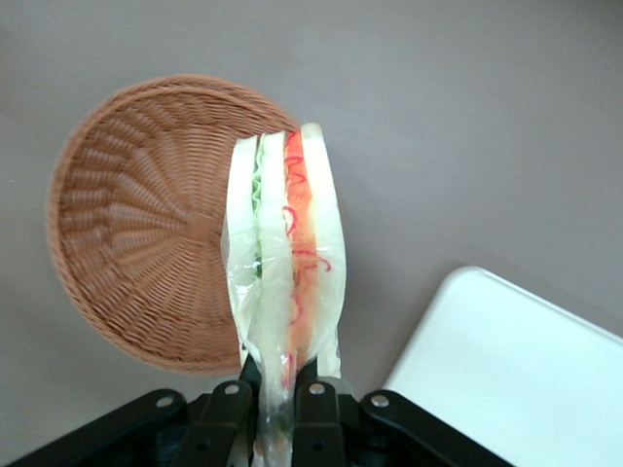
<question>The point at <472, 312> closer than 200 millimetres to the lens? Answer yes or no.</question>
<answer>No</answer>
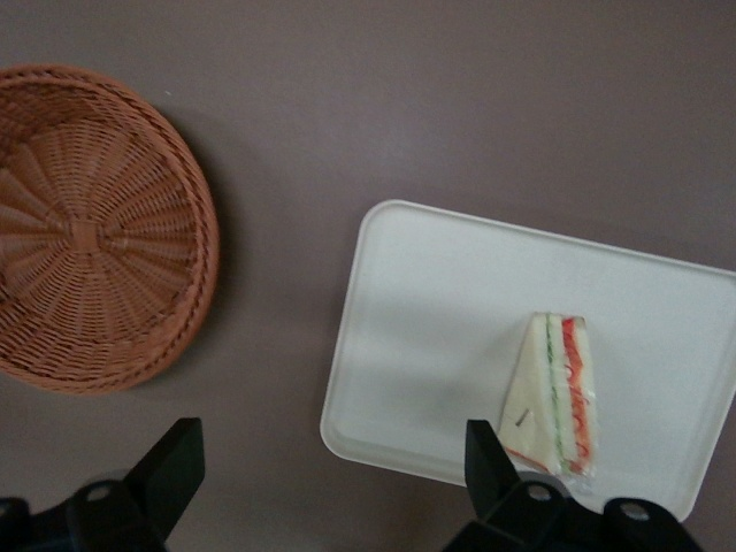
<question>The point at <248, 320> closer than 190 millimetres to the lens? Answer yes or no.</question>
<answer>No</answer>
